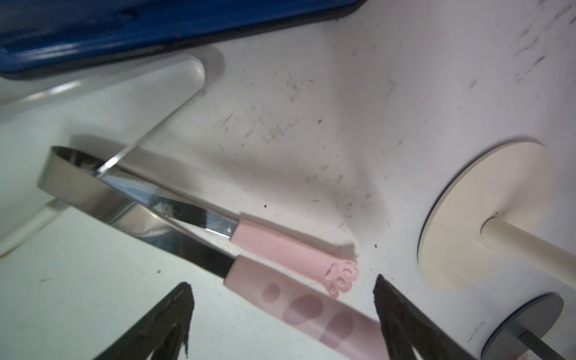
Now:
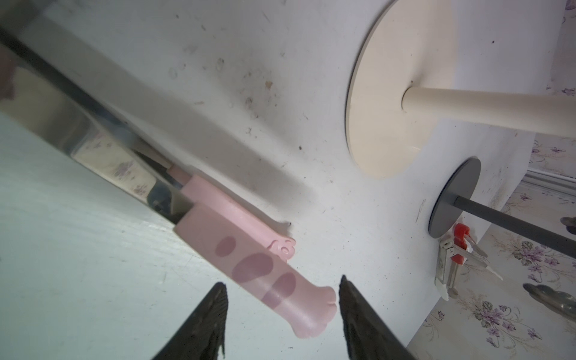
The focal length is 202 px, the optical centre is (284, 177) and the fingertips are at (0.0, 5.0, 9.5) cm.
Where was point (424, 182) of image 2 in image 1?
[489, 303]
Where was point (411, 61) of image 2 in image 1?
[499, 196]
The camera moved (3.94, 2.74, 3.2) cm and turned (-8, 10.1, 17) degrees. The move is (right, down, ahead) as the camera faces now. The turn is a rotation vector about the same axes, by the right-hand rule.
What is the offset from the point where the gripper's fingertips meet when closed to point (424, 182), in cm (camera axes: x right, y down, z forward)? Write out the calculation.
Same point in image 1: (489, 303)
Lens distortion: small, but non-square pixels can throw off triangulation
Depth ≈ 26.1 cm
Right of the camera = (x - centre x) × depth / focal length = (424 - 284) × 26.1 / 202 = 18.1 cm
Down from the camera = (y - centre y) × depth / focal length = (182 - 177) × 26.1 / 202 = 0.6 cm
From the fingertips = (right, down, depth) - fingertips = (18.1, 0.6, 26.1) - (0.0, 5.0, 9.5) = (18.1, -4.4, 16.6) cm
Between the fingers? no
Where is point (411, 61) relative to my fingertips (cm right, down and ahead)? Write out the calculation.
Same point in image 1: (499, 196)
Lens distortion: small, but non-square pixels can throw off triangulation
Depth ≈ 16.2 cm
Right of the camera ≈ 10.2 cm
Down from the camera ≈ -8.8 cm
From the fingertips = (right, down, depth) - fingertips = (10.2, -8.8, 16.2) - (0.0, 5.0, 9.5) = (10.2, -13.8, 6.7) cm
Between the fingers? no
